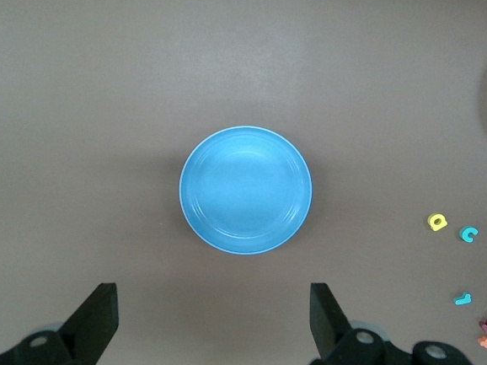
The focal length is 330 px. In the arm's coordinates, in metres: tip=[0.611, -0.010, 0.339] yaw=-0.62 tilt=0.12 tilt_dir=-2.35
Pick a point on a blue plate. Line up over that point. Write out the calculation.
Blue plate: at (246, 179)
Spot straight below the gripper: (232, 161)
Gap right in the image ≈ 0.022 m
Gap up in the image ≈ -0.029 m
Image right, in the arm's axes = (cos(yaw), sin(yaw)) = (cos(-0.62), sin(-0.62)) = (0.814, -0.581)
Image up, in the arm's axes = (-sin(yaw), cos(yaw)) = (0.581, 0.814)
Move = gap right × image right + gap up × image up = 0.022 × (0.814, -0.581) + (-0.029) × (0.581, 0.814) = (0.001, -0.036) m
New position = tip + move = (0.611, -0.010) + (0.001, -0.036) = (0.612, -0.046) m
Distance to move = √(0.001² + (-0.036)²) = 0.036 m
Already lined up (within 0.02 m)? 0.036 ≥ 0.02, so no
